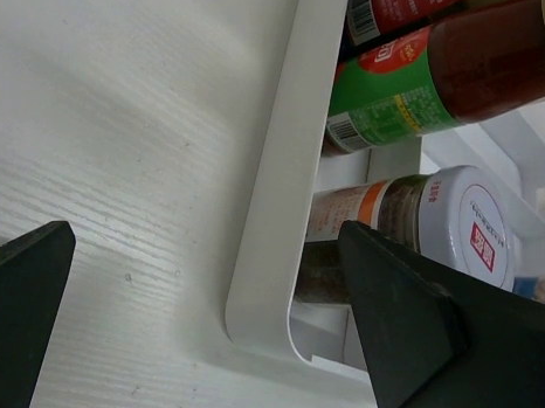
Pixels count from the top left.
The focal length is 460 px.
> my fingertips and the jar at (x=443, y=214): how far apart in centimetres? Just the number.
9
